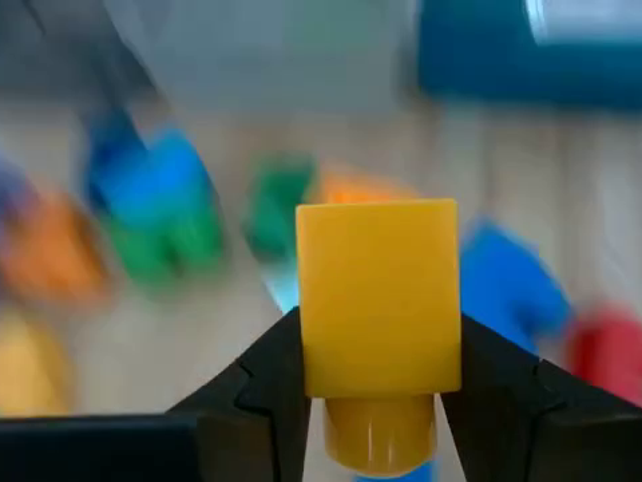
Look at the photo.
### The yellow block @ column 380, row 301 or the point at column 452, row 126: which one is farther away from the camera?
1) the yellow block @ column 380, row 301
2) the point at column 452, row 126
2

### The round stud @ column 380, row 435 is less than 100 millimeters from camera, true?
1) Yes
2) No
1

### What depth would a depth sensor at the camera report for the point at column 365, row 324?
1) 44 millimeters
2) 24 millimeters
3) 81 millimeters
3

